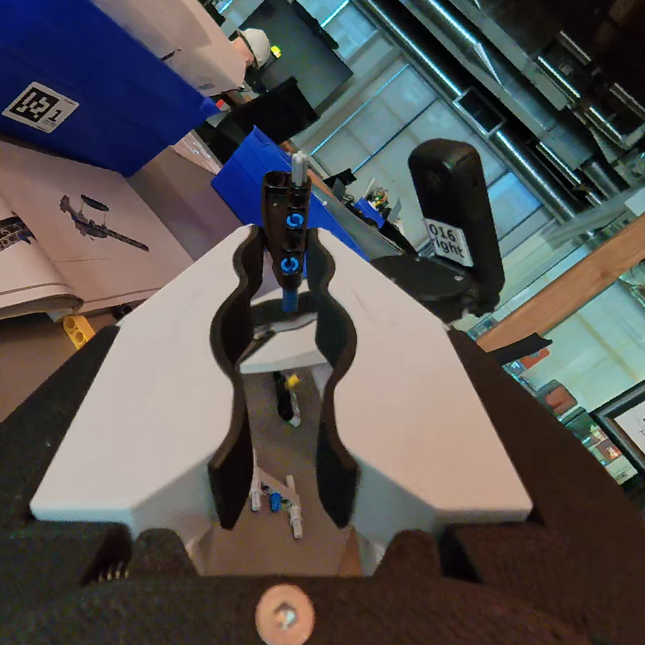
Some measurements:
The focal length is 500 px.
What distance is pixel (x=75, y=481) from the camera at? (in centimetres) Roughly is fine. Its depth is about 7 cm.
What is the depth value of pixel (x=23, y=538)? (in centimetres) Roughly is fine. Roughly 6 cm from the viewpoint.
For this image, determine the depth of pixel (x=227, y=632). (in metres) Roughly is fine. It's 0.05 m away.
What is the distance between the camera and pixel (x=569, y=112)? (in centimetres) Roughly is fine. Around 489 cm.
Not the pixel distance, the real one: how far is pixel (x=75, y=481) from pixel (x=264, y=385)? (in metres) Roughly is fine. Around 0.31 m.
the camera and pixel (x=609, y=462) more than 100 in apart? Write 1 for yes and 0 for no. 1
